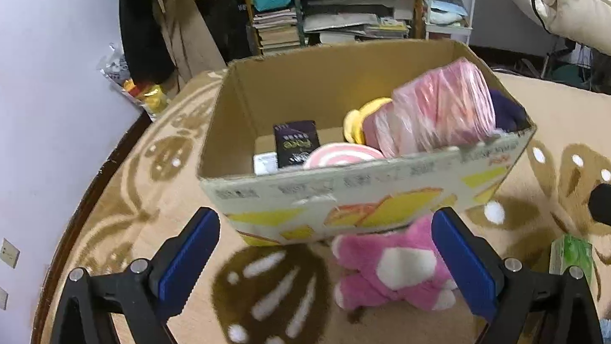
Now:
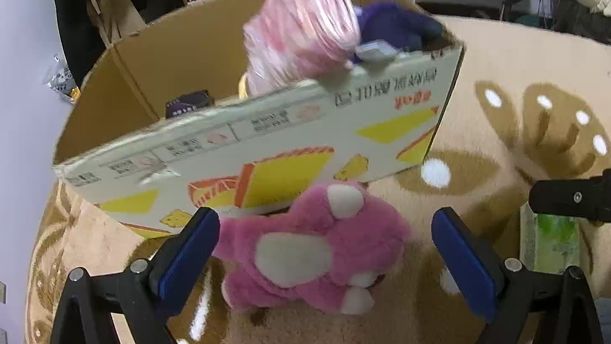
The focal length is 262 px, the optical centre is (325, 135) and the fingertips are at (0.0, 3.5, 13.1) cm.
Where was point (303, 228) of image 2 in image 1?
[419, 245]
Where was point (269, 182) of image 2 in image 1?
[389, 209]
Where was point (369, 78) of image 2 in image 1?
[484, 147]
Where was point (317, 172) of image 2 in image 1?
[422, 204]
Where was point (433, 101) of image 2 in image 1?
[509, 161]
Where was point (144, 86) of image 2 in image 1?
[252, 106]
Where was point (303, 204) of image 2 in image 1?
[421, 227]
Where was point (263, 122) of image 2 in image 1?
[418, 169]
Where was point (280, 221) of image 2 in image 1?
[400, 239]
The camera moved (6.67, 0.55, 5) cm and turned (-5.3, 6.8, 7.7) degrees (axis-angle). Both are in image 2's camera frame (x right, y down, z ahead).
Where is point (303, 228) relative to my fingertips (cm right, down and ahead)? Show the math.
In image 1: (419, 245)
Lens distortion: too large to triangulate
Depth by eye ≈ 12.9 cm
Right of the camera ≈ -1.1 cm
Down from the camera ≈ 4.8 cm
Offset = (right, down, depth) - fingertips = (-1.1, 4.8, 12.9) - (0.0, 3.5, 13.1) = (-1.1, 1.3, -0.2) cm
Would closing now pinch that exact spot? maybe
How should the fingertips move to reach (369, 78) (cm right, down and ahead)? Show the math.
In image 1: (484, 147)
Lens distortion: too large to triangulate
Depth by eye ≈ 11.2 cm
Right of the camera = (x - centre x) * depth / focal length = (369 - 325) * 11.2 / 262 = 1.9 cm
Down from the camera = (y - centre y) * depth / focal length = (78 - 135) * 11.2 / 262 = -2.4 cm
Offset = (right, down, depth) - fingertips = (1.9, -2.4, 11.2) - (0.0, 3.5, 13.1) = (1.9, -5.9, -1.9) cm
Would closing now pinch that exact spot? no
